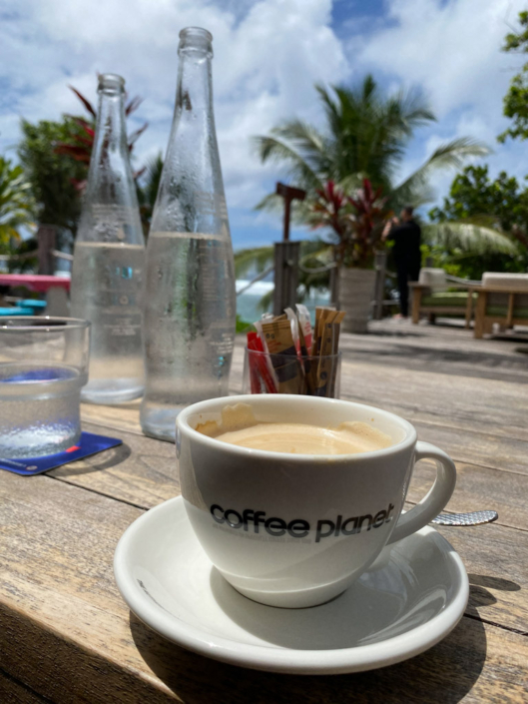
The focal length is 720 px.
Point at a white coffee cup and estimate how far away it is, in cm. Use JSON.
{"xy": [300, 498], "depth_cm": 31.5}
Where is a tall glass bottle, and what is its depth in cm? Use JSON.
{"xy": [189, 258], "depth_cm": 53.9}
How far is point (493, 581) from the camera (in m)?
0.371
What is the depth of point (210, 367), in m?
0.543
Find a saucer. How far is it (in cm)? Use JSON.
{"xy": [281, 634], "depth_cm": 31.8}
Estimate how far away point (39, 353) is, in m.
0.508
